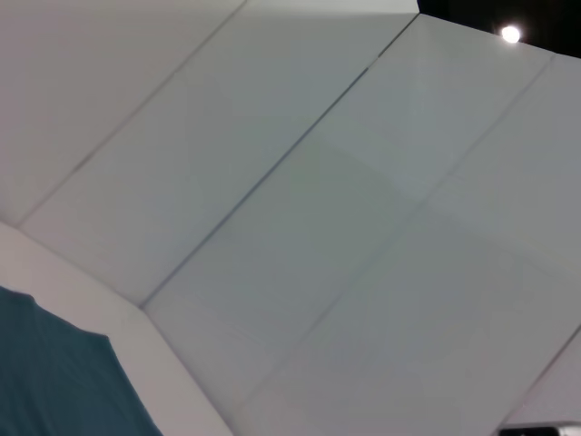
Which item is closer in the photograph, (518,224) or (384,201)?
(518,224)

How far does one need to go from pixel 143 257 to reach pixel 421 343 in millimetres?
642

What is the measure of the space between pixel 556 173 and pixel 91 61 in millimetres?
901

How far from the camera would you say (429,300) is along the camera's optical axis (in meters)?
1.069

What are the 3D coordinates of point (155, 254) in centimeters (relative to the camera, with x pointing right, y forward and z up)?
(-30.1, 129.2, -7.6)

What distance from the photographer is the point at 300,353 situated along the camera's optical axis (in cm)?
112.4

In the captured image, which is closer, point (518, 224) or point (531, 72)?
point (518, 224)

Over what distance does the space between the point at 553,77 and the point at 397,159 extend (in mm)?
371

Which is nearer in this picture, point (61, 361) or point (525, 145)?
point (61, 361)

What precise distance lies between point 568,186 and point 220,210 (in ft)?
2.487

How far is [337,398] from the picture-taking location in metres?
1.046

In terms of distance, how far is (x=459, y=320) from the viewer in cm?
102.6

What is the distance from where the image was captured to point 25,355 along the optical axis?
623 mm

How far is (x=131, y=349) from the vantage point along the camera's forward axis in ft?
3.240

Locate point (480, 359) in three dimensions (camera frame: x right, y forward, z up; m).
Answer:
(0.343, 0.976, -0.240)

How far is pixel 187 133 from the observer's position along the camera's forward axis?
3.900 feet

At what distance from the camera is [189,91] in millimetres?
1144

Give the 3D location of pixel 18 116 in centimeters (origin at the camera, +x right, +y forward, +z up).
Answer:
(-45.6, 95.7, 18.1)

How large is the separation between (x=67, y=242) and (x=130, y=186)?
16.7 centimetres

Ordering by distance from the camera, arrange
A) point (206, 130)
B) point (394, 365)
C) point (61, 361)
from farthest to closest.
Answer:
point (206, 130) → point (394, 365) → point (61, 361)

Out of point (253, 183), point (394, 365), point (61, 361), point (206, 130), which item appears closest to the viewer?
point (61, 361)

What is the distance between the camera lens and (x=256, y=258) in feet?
4.223

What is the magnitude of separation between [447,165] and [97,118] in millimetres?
725
